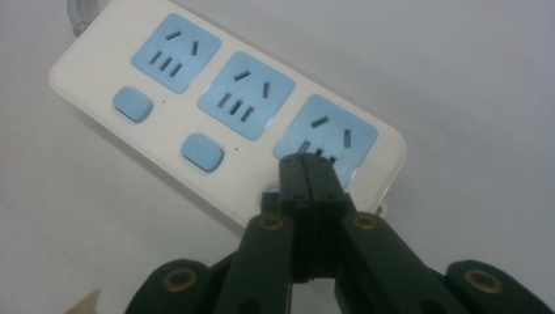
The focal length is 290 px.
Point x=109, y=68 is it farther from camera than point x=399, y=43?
No
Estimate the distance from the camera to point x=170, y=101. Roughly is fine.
About 128 mm
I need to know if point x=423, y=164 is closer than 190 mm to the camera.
Yes
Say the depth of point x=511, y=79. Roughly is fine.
About 153 mm
